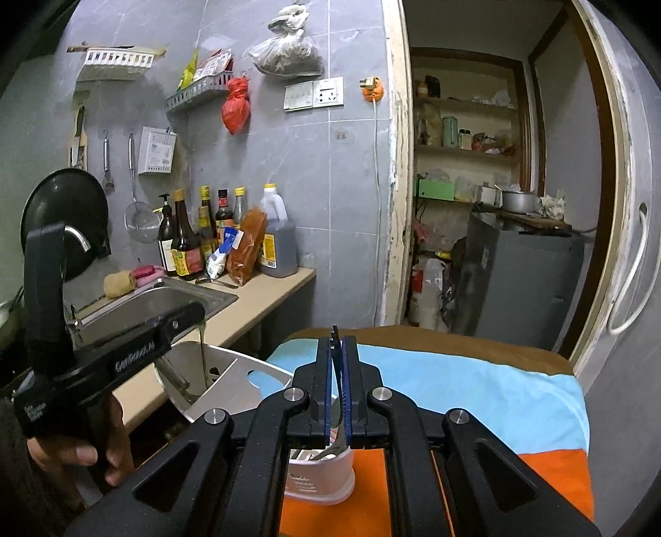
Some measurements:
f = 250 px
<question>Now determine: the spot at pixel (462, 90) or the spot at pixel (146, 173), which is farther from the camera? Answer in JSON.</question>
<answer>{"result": "spot at pixel (462, 90)"}</answer>
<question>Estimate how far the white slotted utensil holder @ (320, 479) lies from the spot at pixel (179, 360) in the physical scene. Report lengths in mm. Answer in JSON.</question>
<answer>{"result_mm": 163}</answer>
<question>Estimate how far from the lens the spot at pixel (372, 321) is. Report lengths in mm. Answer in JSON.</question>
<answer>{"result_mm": 750}</answer>
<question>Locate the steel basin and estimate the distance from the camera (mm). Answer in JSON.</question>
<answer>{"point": [231, 372], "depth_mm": 198}</answer>
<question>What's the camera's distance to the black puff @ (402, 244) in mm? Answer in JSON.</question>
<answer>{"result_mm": null}</answer>
